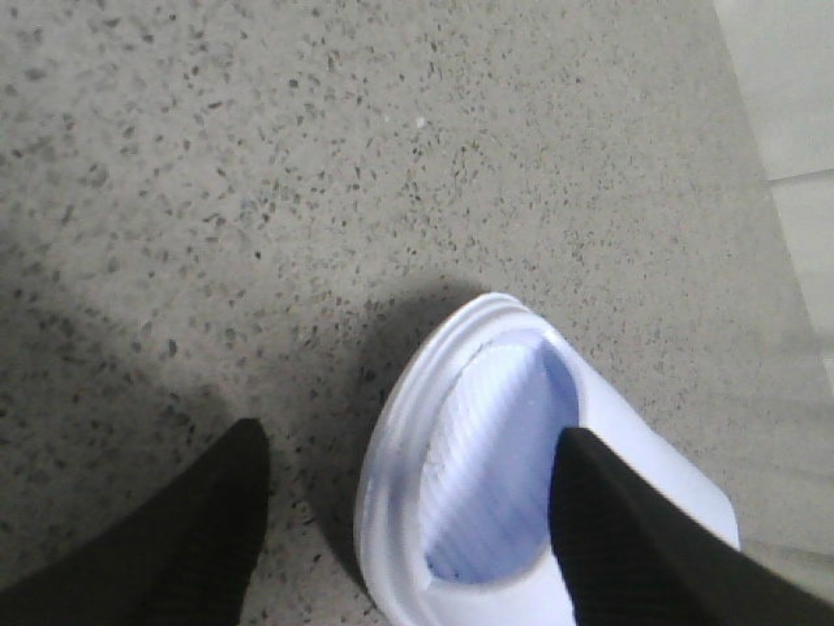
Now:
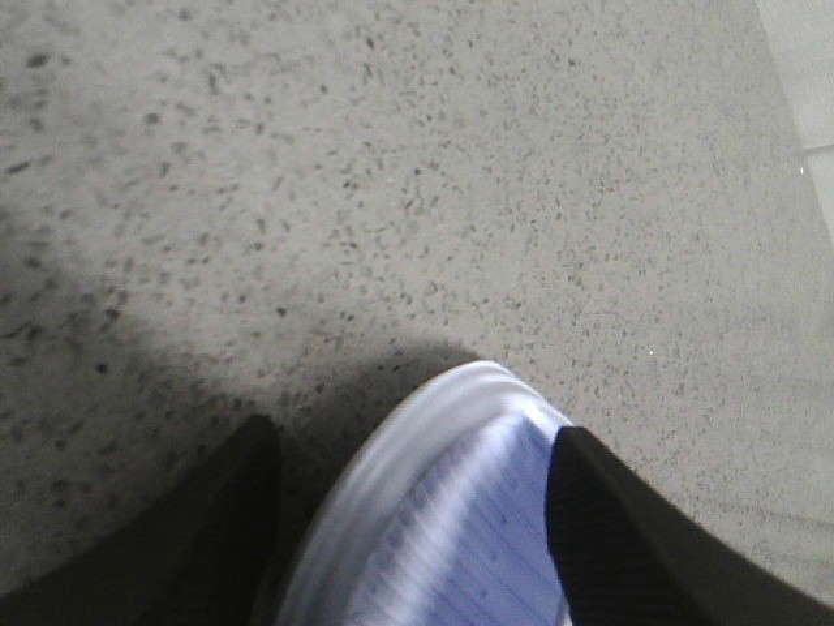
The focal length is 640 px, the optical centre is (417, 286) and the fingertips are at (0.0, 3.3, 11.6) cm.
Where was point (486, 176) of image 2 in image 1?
[512, 161]
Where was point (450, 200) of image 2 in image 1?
[485, 175]
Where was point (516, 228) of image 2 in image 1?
[533, 206]
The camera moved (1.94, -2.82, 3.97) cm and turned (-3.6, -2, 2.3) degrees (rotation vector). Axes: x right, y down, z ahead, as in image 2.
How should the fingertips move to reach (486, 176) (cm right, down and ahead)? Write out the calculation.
Same point in image 1: (512, 161)
Lens distortion: small
Corrected for the turn = (512, 161) rotated by (3.6, 2, -2.3) degrees = (531, 114)
Parallax in y = 114 - 176 = -62 px
Pixels from centre = 114 - 286 = -172 px
Depth = (focal length × move down - pixels from centre × move ahead) / parallax = (640 × (-2.82) - (-172) × 3.97) / (-62) = (-1804.8 - (-682.84)) / (-62) = -1121.96 / (-62) = 18.1 cm
Right of the camera = (x - centre x) × depth / focal length = (486 - 417) × 18.1 / 640 = 2.0 cm
Down from the camera = (y - centre y) × depth / focal length = (176 - 286) × 18.1 / 640 = -3.1 cm
Offset = (right, down, depth) - fingertips = (2.0, -3.1, 18.1) - (0.0, 3.3, 11.6) = (2.0, -6.4, 6.5) cm
Between the fingers? no
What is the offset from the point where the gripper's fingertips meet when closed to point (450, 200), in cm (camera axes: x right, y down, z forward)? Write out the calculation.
Same point in image 1: (485, 175)
Lens distortion: small
Corrected for the turn = (485, 175) rotated by (3.6, 2, -2.3) degrees = (503, 129)
Parallax in y = 129 - 200 = -71 px
Pixels from centre = 129 - 286 = -157 px
Depth = (focal length × move down - pixels from centre × move ahead) / parallax = (640 × (-2.82) - (-157) × 3.97) / (-71) = (-1804.8 - (-623.29)) / (-71) = -1181.51 / (-71) = 16.6 cm
Right of the camera = (x - centre x) × depth / focal length = (450 - 417) × 16.6 / 640 = 0.9 cm
Down from the camera = (y - centre y) × depth / focal length = (200 - 286) × 16.6 / 640 = -2.2 cm
Offset = (right, down, depth) - fingertips = (0.9, -2.2, 16.6) - (0.0, 3.3, 11.6) = (0.9, -5.5, 5.0) cm
Between the fingers? no
